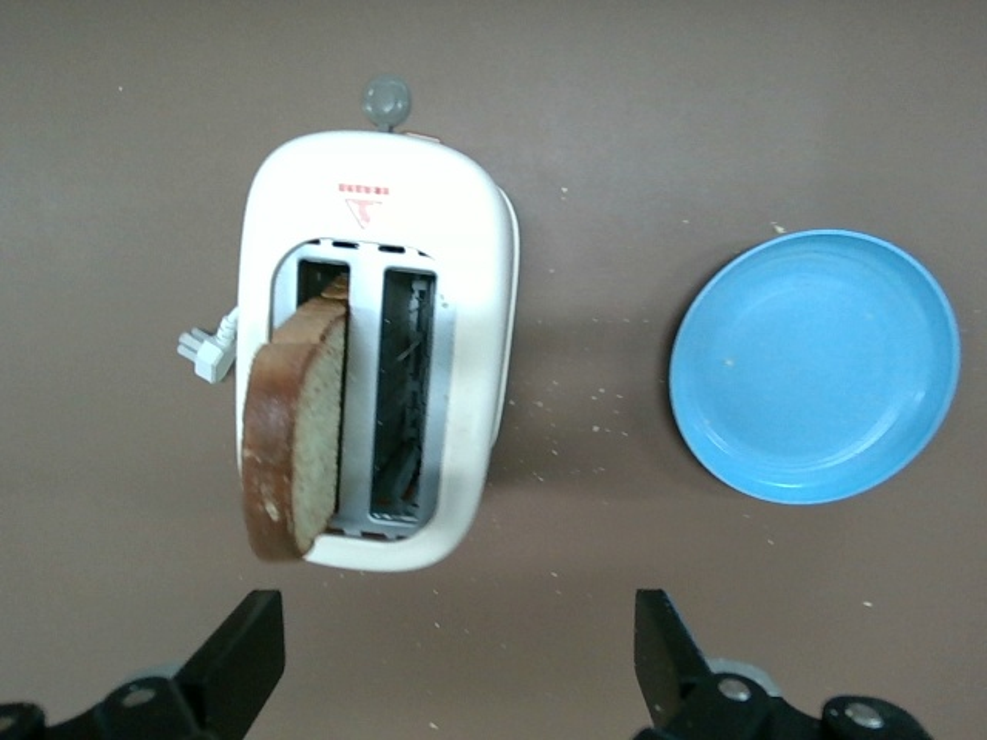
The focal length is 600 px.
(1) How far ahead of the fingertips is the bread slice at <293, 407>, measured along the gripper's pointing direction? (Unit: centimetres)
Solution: Around 6.3cm
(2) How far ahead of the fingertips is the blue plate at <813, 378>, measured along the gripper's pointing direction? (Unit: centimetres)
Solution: Around 27.7cm
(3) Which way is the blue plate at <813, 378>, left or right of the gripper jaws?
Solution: Right
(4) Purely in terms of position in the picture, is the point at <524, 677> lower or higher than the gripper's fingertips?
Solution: Lower
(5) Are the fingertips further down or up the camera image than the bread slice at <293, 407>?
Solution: Down
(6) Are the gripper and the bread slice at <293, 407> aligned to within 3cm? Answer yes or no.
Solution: No
